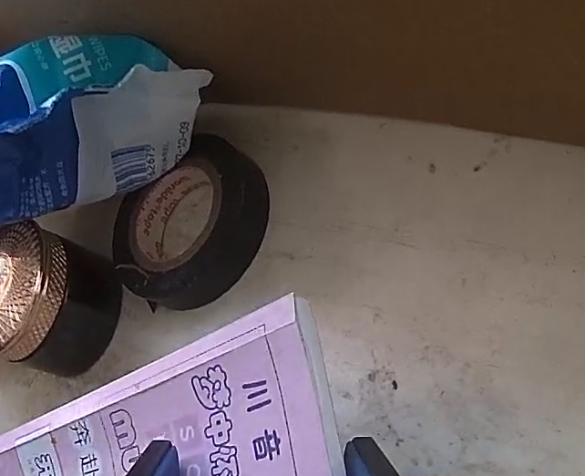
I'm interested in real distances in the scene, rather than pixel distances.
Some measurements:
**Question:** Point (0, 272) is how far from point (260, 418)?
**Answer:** 15.8 cm

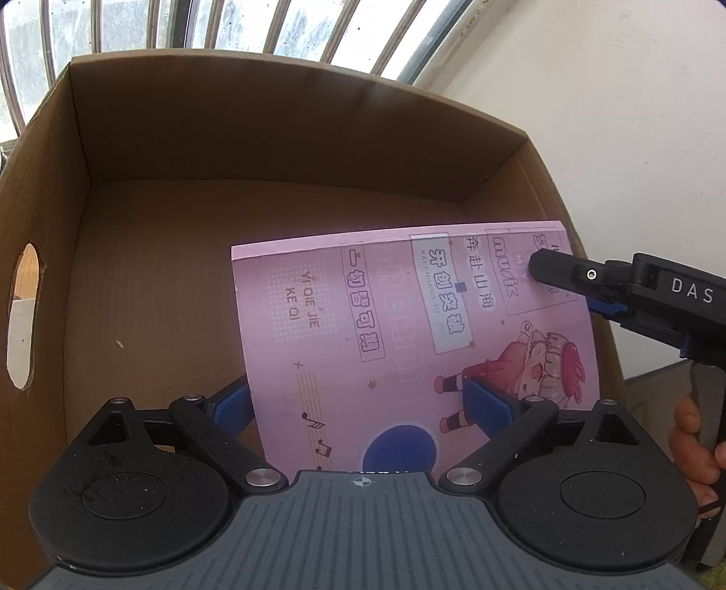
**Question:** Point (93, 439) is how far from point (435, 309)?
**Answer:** 14.0 cm

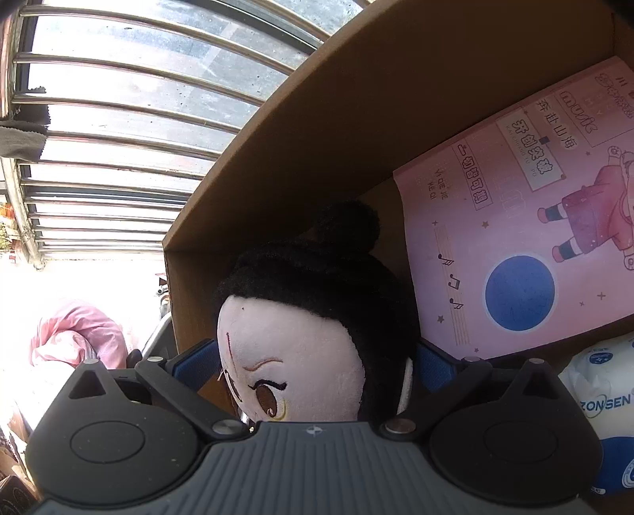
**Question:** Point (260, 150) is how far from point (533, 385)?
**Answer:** 15.9 cm

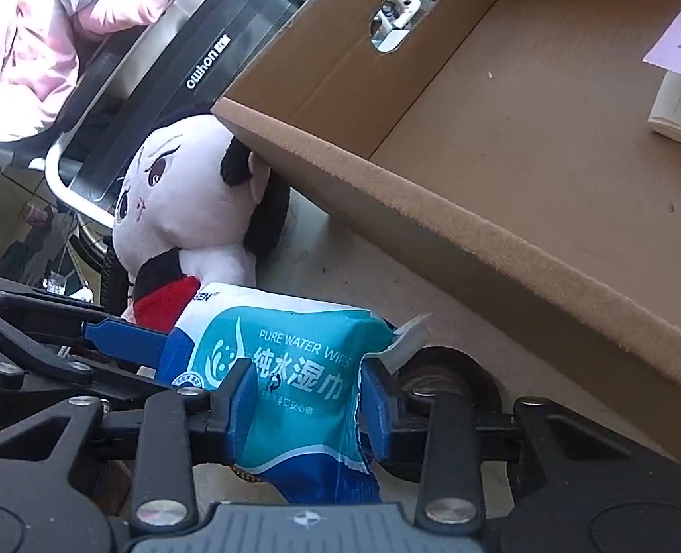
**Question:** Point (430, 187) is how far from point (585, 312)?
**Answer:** 20.4 cm

